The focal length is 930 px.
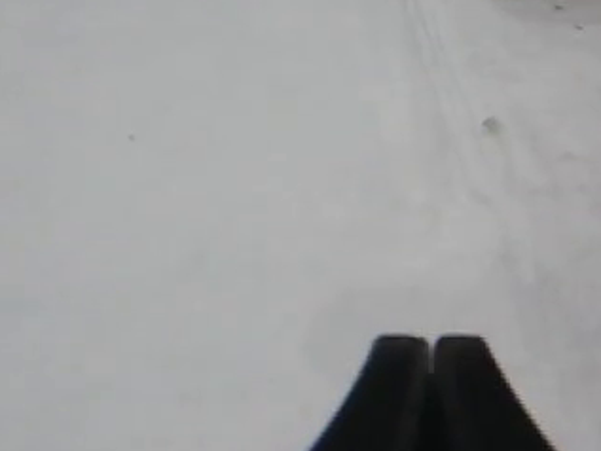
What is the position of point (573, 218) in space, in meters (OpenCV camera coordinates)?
(0.097, -0.002, 0.326)

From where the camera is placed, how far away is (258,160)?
1.201 feet

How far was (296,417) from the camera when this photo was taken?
0.950 feet

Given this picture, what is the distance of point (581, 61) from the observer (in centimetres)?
38.2

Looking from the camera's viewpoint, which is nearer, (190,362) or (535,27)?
(190,362)

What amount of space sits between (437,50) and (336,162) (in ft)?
0.259

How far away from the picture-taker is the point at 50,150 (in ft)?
1.263

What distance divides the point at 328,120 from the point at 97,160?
3.57 inches

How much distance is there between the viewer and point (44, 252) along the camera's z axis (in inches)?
13.71

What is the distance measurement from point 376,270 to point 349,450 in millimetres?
236

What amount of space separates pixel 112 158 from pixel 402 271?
0.422 ft

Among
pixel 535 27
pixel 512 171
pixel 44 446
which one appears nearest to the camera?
pixel 44 446

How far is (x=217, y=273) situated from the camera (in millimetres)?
331

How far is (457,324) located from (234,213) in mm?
95

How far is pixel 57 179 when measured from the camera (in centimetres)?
37.3

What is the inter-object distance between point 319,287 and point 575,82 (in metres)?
0.143

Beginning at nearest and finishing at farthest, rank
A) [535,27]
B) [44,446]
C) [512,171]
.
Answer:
[44,446], [512,171], [535,27]

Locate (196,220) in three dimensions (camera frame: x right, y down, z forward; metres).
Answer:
(-0.037, -0.002, 0.349)

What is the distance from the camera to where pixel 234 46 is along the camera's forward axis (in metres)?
0.417

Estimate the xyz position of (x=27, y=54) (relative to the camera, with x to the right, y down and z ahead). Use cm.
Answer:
(-11.9, -7.6, 42.9)

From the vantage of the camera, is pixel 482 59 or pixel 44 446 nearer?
pixel 44 446

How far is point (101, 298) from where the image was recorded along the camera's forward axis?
0.331 meters
